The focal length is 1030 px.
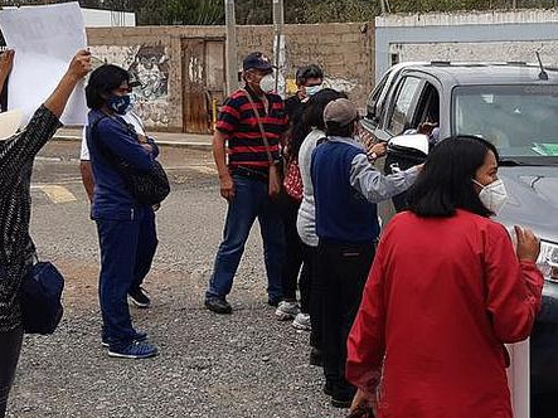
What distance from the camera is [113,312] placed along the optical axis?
6.48 meters

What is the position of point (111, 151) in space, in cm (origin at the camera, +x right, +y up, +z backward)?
(-98, 34, -617)

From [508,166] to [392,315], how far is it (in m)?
2.68

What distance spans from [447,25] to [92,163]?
14.8 metres

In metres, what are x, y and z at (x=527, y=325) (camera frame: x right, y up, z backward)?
(0.72, -0.34, -2.95)

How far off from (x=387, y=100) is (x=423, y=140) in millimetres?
2992

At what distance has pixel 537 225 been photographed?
15.5 ft

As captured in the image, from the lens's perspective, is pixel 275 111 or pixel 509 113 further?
pixel 275 111

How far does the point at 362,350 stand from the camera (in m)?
3.28

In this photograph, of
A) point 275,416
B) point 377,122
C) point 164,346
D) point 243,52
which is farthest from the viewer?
point 243,52

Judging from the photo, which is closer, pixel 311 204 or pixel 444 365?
pixel 444 365

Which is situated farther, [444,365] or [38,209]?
[38,209]

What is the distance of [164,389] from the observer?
19.4 feet

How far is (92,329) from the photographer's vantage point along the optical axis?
7.23 meters

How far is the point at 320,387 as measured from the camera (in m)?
5.89

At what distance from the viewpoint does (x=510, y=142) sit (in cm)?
587

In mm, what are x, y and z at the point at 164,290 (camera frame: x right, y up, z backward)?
(-906, -646, -8345)

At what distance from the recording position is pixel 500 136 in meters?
5.93

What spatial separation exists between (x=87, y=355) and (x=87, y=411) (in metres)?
1.03

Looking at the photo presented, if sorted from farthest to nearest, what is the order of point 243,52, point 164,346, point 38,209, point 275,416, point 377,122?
point 243,52 > point 38,209 > point 377,122 > point 164,346 > point 275,416

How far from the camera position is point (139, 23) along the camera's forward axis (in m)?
53.1

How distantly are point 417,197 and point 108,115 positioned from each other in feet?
11.5

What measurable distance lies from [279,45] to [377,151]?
1431 cm
